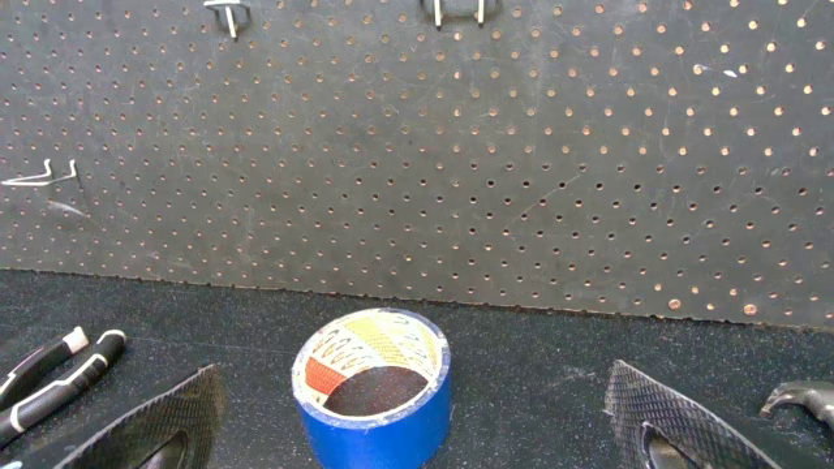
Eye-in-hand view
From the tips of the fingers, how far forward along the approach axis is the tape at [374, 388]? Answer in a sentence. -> Along the tool axis, the tape at [374, 388] sits beyond the tool tip by 13.3 centimetres.
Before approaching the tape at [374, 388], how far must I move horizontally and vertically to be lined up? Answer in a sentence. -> The horizontal and vertical correction to target the tape at [374, 388] is 3.0 centimetres left and 15.3 centimetres down.
